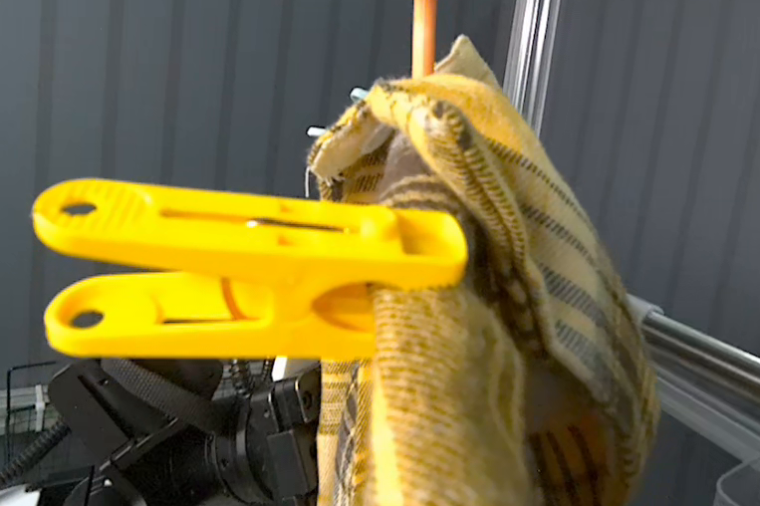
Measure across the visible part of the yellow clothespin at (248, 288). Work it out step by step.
Real size ≈ 2.1 cm
Edge pixels: (248, 357), (249, 196)
Size in the image = sqrt((249 - 248)^2 + (357 - 196)^2) = 161 px
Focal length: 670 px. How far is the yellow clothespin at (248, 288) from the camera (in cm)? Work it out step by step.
Depth = focal length * real size / size in the image = 670 * 2.1 / 161 = 8.7 cm
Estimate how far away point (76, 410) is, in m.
0.337
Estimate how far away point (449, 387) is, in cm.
7.3
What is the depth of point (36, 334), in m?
0.677
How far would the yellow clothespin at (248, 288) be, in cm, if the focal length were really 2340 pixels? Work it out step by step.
Depth = focal length * real size / size in the image = 2340 * 2.1 / 161 = 30.5 cm
